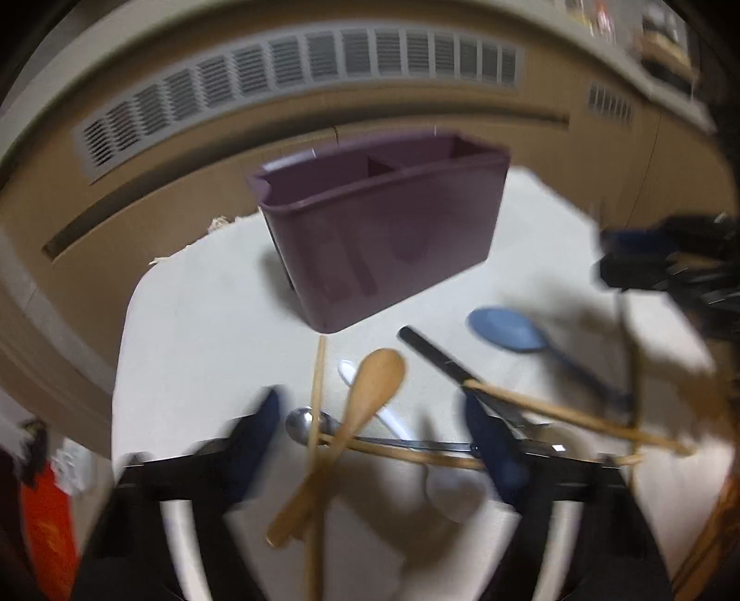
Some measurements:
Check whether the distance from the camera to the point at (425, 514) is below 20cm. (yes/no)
yes
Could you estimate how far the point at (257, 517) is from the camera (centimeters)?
The point at (257, 517) sits about 12.2cm away.
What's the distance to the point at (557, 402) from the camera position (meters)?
0.154m.
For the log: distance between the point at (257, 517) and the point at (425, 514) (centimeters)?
Looks like 9.4cm.
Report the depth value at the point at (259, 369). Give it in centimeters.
Its depth is about 18.7cm.
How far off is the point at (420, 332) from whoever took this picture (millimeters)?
Somewhere near 200mm.
